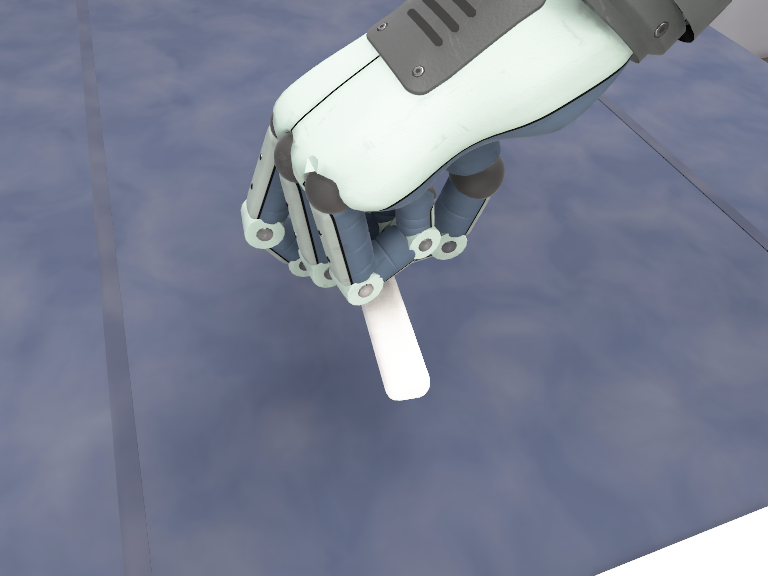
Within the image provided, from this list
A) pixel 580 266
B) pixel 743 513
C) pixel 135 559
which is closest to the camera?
pixel 135 559

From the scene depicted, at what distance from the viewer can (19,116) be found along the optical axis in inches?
14.41

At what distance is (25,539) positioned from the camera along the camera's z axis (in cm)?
20.2

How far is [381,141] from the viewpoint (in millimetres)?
152

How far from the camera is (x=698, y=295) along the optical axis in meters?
0.30

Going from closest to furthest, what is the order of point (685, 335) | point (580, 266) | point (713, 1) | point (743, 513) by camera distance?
point (713, 1)
point (743, 513)
point (685, 335)
point (580, 266)

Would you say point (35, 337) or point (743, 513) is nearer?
point (743, 513)

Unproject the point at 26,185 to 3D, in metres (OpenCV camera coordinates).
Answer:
(-0.186, -0.053, 0.324)

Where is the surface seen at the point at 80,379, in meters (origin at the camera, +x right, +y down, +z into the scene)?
(-0.120, 0.036, 0.245)

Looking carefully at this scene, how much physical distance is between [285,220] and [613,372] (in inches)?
6.14

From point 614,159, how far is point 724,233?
0.08m

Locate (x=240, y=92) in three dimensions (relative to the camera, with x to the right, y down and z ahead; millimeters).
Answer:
(-93, -127, 404)

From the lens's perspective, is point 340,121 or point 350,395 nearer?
point 340,121

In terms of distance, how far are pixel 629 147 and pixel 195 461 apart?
0.32 metres

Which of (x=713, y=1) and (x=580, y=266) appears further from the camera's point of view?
(x=580, y=266)

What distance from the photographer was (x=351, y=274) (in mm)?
183

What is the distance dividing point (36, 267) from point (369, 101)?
205mm

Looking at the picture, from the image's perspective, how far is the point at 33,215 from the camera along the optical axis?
308 mm

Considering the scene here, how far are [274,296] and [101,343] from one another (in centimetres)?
7.4

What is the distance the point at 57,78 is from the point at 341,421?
31.0 centimetres

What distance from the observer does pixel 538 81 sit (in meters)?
0.15

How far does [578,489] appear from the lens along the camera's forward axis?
22.9cm

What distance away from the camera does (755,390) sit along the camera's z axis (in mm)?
267
